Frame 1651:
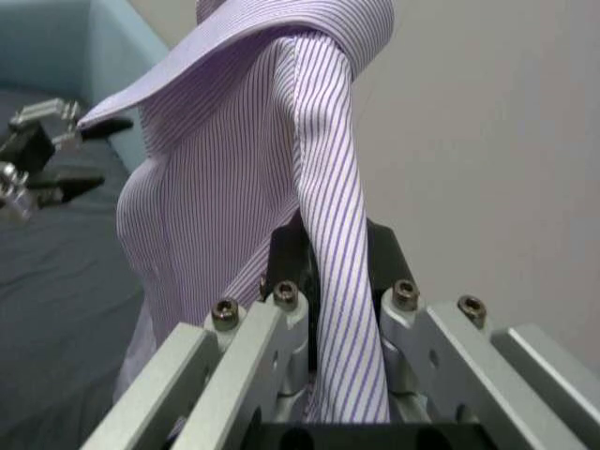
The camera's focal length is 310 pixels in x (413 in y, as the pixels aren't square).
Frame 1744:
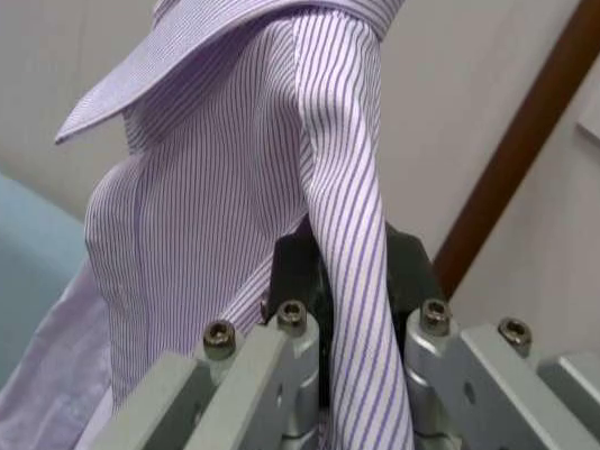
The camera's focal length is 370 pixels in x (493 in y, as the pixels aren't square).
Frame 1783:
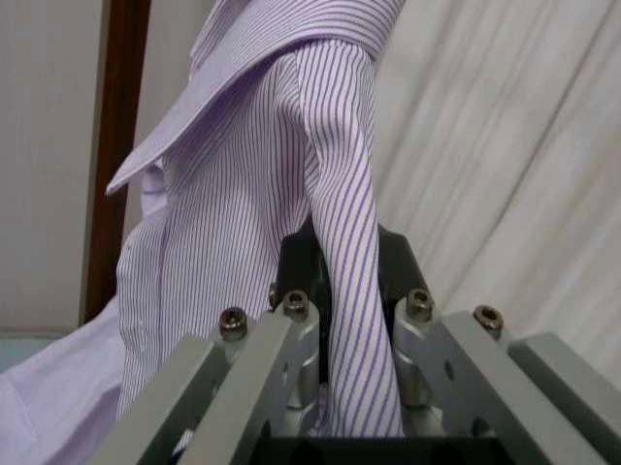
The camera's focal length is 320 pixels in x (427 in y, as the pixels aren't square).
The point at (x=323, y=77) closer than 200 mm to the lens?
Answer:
yes
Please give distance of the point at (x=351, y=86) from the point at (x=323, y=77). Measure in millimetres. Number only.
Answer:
10
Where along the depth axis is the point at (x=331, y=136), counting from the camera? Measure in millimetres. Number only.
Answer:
112
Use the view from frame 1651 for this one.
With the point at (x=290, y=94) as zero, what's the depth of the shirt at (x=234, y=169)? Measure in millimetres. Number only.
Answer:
43
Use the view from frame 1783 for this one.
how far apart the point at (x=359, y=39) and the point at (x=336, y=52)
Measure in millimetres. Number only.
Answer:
11
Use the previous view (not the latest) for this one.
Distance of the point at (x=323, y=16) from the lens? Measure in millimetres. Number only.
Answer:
126
